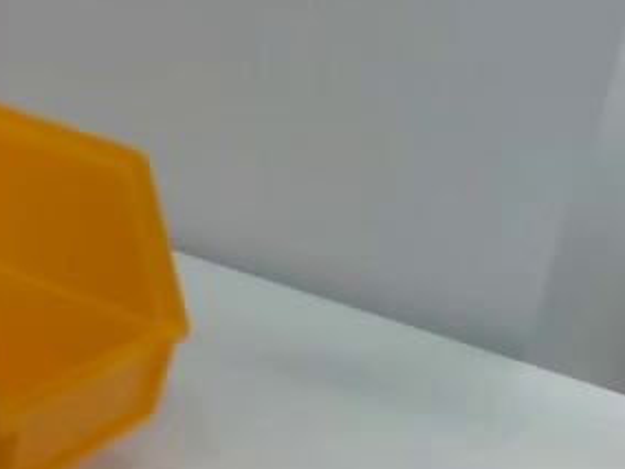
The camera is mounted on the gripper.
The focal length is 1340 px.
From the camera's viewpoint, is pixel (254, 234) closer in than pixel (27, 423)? No
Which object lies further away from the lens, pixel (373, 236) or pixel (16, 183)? pixel (373, 236)
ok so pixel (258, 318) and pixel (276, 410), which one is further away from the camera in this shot pixel (258, 318)
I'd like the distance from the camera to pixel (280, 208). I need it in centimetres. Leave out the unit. 84.4
